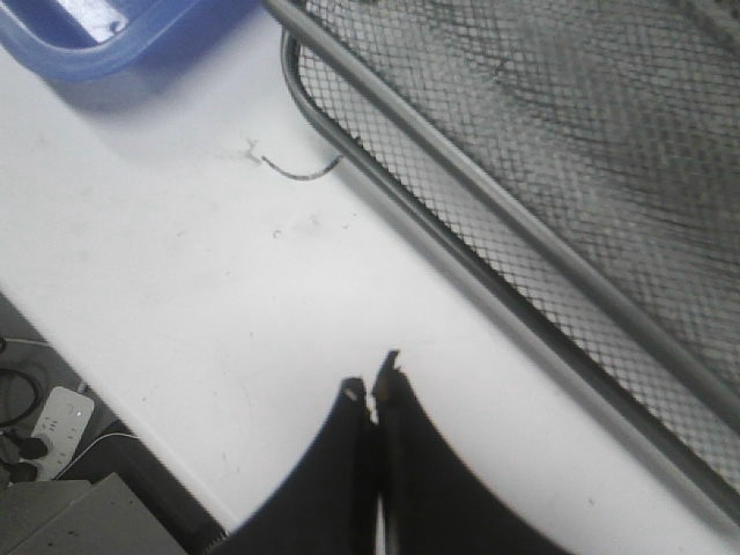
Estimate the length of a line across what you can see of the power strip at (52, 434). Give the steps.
Real span ≈ 7.8 cm
Edge pixels: (34, 426), (76, 445)
Span in pixels = sqrt((76 - 34)^2 + (445 - 426)^2) = 46 px
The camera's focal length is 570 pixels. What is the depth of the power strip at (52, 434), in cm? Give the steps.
Depth = focal length * real span / span in pixels = 570 * 7.8 / 46 = 96.7 cm
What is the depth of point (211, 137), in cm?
24.0
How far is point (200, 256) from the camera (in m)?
0.232
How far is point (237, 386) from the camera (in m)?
0.223
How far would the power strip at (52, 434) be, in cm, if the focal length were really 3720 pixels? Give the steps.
Depth = focal length * real span / span in pixels = 3720 * 7.8 / 46 = 630.8 cm
